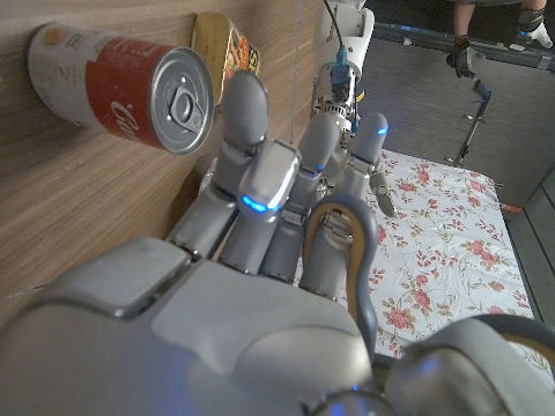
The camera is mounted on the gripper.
Q: Is point [76, 32] more in the foreground than point [36, 289]? (Y/N)
A: Y
Q: For this photo, is point [134, 186] or point [495, 42] closer to the camera?
A: point [134, 186]
Q: For this image, determine the depth of point [538, 185]. In cm, please.
A: 172
